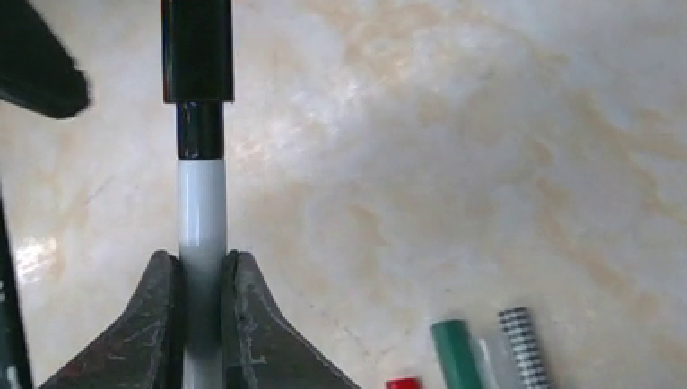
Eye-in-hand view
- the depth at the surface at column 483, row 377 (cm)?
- Roughly 28.7 cm.
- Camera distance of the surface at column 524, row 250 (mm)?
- Roughly 294 mm.
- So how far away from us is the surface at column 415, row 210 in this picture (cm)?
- Roughly 31.1 cm.
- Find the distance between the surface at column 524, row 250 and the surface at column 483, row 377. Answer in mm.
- Roughly 48 mm.
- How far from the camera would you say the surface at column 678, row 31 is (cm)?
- Roughly 29.1 cm.
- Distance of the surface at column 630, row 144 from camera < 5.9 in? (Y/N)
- N.
